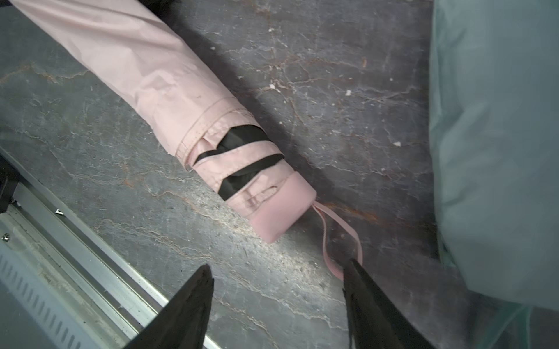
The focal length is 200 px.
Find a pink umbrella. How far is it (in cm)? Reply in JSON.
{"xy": [113, 35], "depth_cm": 14.9}
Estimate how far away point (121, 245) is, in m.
0.205
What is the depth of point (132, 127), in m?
0.208
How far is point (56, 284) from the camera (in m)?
0.221
